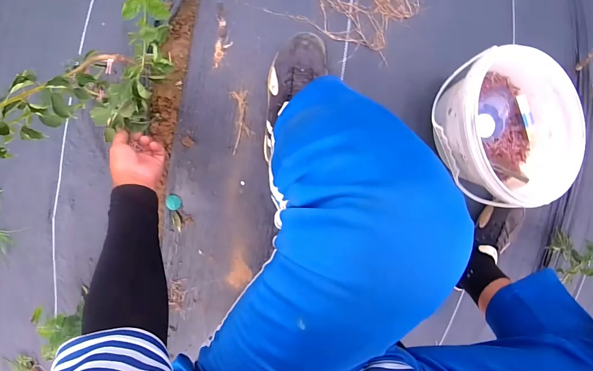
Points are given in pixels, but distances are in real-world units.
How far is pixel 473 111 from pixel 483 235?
0.286m

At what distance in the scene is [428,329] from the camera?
73.7cm

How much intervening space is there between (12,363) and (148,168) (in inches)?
33.45

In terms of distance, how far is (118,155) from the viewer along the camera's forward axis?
1.513ft

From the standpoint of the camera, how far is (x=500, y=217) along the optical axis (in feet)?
2.095

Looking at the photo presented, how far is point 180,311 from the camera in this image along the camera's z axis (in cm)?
70.3

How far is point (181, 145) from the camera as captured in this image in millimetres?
646

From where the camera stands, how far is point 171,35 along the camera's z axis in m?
0.619

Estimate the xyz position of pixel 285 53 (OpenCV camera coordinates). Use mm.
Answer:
(-13, -236, 600)

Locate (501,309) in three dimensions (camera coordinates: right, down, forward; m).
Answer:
(0.341, 0.187, 0.474)

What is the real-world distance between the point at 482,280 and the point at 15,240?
1015 millimetres

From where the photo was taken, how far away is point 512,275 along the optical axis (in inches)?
27.17

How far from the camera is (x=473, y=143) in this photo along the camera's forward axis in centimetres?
47.1

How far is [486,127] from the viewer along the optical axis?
46.0 centimetres

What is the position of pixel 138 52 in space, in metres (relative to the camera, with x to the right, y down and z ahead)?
(-0.203, -0.182, 0.412)
